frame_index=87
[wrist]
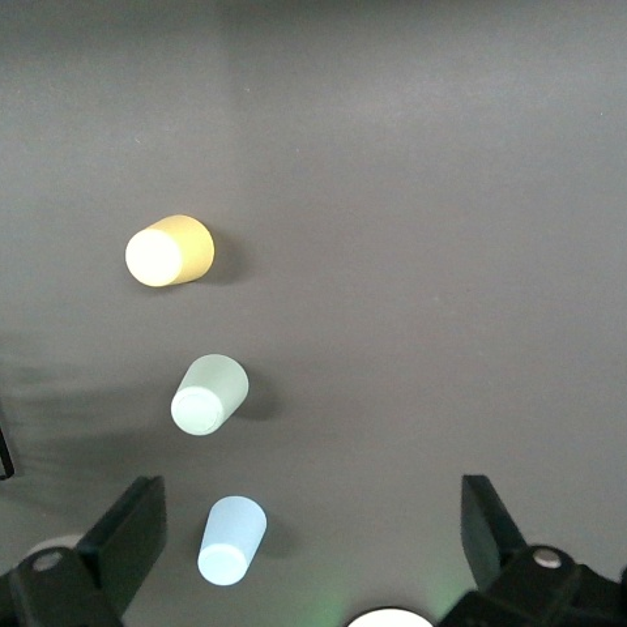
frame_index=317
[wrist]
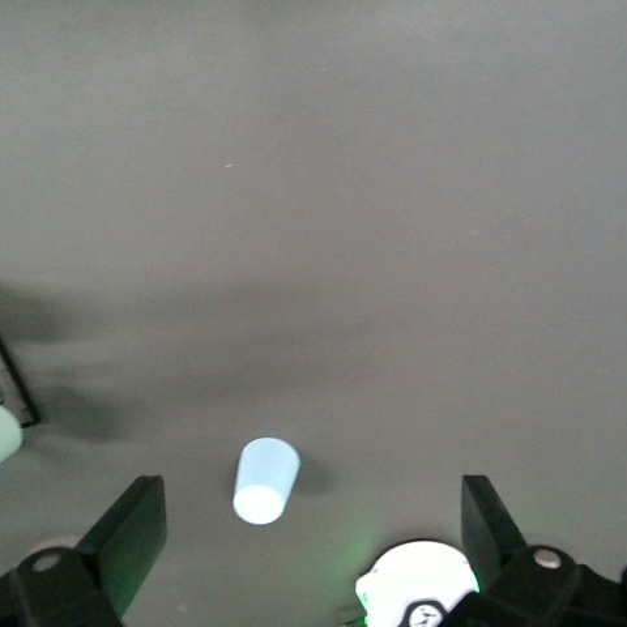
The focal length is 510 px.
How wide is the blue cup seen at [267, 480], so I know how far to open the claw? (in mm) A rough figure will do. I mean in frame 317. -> 69
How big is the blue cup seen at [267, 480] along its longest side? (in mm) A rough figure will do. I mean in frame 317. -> 107
